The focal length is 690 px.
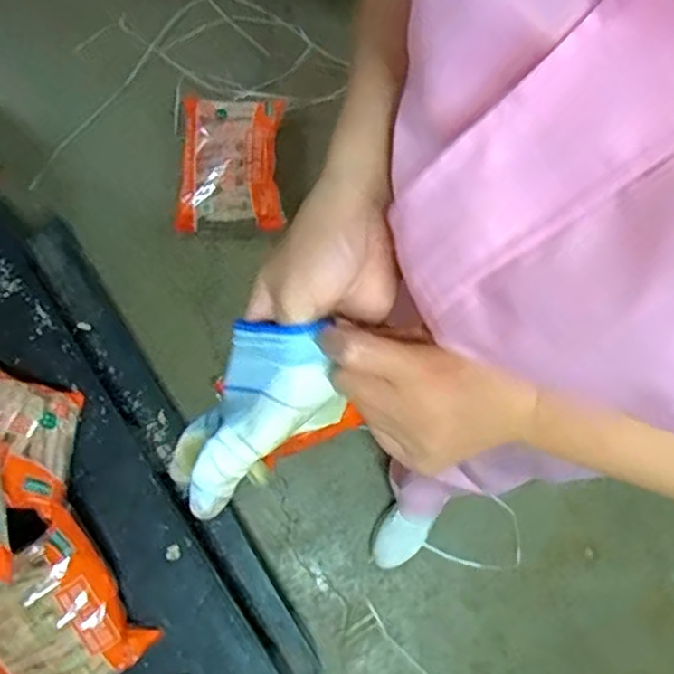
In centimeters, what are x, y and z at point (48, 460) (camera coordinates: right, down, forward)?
(-43.1, 18.4, 100.5)

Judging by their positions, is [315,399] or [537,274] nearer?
[537,274]

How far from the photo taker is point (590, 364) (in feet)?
0.805

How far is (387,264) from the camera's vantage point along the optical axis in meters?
0.395

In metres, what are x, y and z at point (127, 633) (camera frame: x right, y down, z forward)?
(-0.311, 0.440, 0.998)

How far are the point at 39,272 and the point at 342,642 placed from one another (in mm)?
924

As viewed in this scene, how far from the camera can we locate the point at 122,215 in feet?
4.779

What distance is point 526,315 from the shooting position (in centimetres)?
26.9

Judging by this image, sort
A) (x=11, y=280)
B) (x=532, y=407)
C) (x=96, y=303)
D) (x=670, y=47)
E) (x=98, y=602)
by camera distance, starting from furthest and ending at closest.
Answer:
(x=96, y=303) > (x=11, y=280) > (x=98, y=602) > (x=532, y=407) > (x=670, y=47)

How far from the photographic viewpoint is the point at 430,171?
30.7cm

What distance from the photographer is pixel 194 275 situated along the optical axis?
1441 mm

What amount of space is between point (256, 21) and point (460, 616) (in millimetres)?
1380

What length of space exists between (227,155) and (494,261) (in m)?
1.288

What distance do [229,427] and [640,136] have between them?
25.6 centimetres

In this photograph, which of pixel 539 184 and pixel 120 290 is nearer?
pixel 539 184

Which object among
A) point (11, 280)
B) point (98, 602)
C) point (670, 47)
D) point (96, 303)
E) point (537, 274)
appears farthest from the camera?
point (96, 303)

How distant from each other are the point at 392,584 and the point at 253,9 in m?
1.310

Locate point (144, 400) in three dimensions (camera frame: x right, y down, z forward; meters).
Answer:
(-0.365, 0.120, 1.284)

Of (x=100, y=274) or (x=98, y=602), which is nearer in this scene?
(x=98, y=602)

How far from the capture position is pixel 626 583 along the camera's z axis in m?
1.411

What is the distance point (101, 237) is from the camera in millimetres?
1420

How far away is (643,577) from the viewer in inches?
55.80

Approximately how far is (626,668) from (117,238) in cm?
133.6
